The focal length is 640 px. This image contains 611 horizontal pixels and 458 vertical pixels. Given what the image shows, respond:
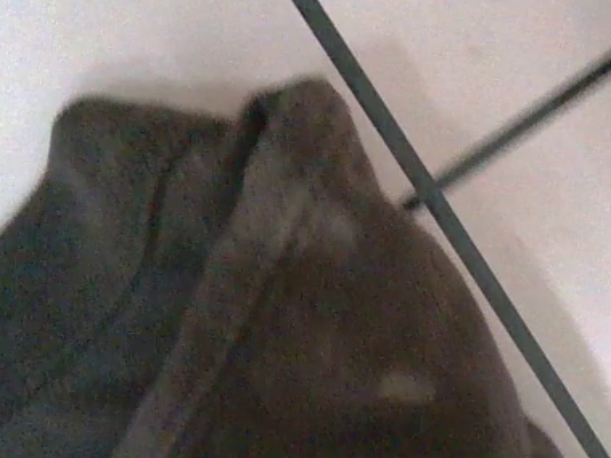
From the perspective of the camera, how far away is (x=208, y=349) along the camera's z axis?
0.356ft

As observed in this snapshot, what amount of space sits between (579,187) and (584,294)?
22 mm

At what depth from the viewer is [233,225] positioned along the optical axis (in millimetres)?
110

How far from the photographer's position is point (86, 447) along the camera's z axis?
118 mm

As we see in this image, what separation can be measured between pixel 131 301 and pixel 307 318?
0.033 metres

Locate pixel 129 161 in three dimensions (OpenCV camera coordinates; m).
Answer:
(-0.030, -0.011, 0.112)

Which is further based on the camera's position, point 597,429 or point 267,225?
point 597,429

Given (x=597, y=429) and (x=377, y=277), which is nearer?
(x=377, y=277)

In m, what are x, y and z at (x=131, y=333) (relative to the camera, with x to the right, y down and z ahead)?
(-0.032, 0.019, 0.117)

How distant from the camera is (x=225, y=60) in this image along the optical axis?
0.391ft

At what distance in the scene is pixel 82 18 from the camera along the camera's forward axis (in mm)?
117

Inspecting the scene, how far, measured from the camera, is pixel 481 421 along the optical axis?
0.342 feet

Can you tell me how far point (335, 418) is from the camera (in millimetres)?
105

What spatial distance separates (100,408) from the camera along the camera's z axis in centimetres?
11.8

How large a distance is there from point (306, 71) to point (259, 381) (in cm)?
5.7

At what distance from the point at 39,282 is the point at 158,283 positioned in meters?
0.022

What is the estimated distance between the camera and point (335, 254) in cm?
10.9

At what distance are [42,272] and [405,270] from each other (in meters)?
0.066

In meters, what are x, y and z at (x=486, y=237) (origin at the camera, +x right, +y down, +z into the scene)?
(0.036, 0.002, 0.126)

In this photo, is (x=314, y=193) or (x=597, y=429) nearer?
(x=314, y=193)

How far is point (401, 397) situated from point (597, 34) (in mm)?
80
